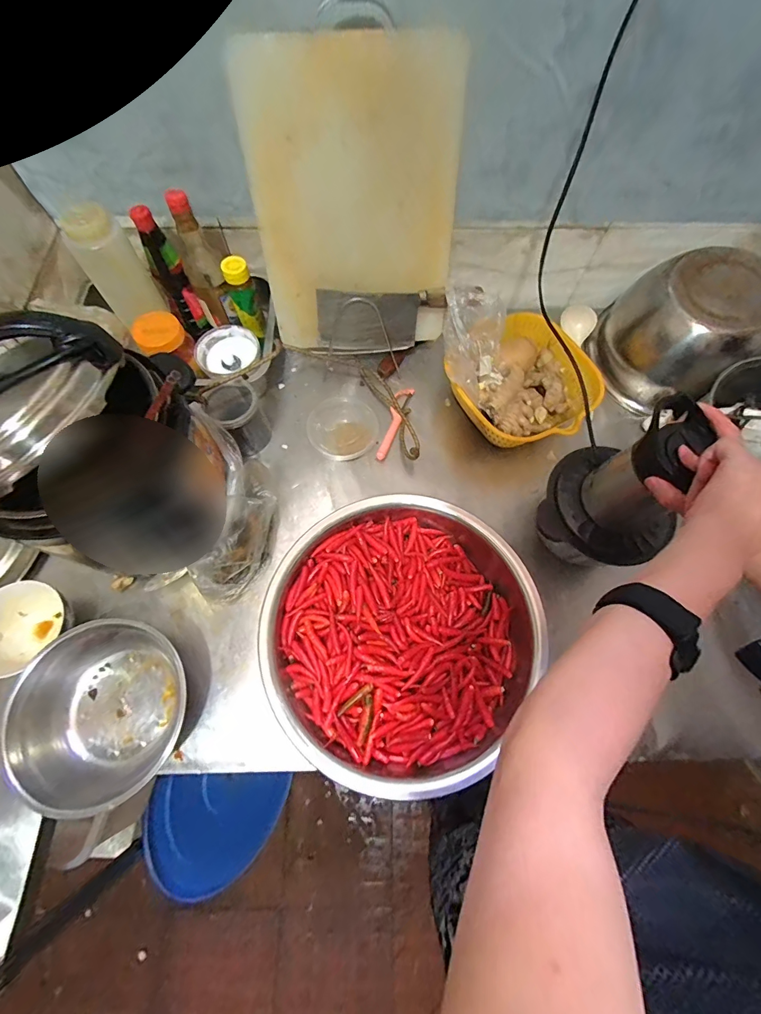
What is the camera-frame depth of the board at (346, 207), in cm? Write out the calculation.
Edges: (313, 32), (313, 349)
Actual size parallel to the image plane ≈ 41.6 cm
Size in the image = 349 - 32 = 317 px
Focal length ≈ 390 px
Distance = focal length * actual size / size in the image = 390 * 41.6 / 317 = 51.2 cm
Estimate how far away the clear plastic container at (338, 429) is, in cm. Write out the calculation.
Edges: (306, 429), (379, 429)
Actual size parallel to the image plane ≈ 11.6 cm
Size in the image = 379 - 306 = 73 px
Distance = focal length * actual size / size in the image = 390 * 11.6 / 73 = 62.0 cm
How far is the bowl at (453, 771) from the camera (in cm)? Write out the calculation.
Edges: (403, 494), (403, 801)
Actual size parallel to the image plane ≈ 37.6 cm
Size in the image = 801 - 494 = 307 px
Distance = focal length * actual size / size in the image = 390 * 37.6 / 307 = 47.8 cm
